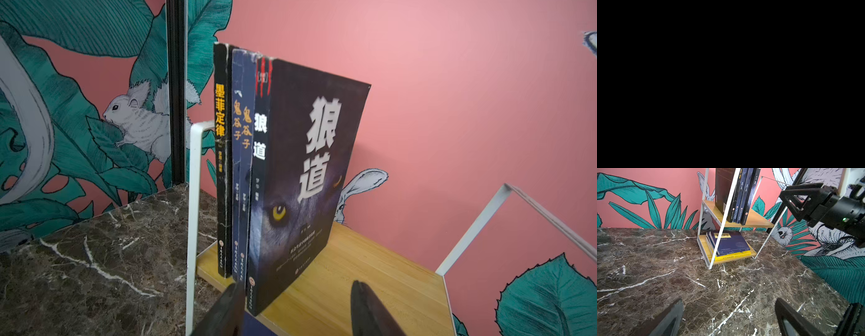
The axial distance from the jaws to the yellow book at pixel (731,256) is 32 centimetres.
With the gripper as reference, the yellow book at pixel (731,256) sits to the right.
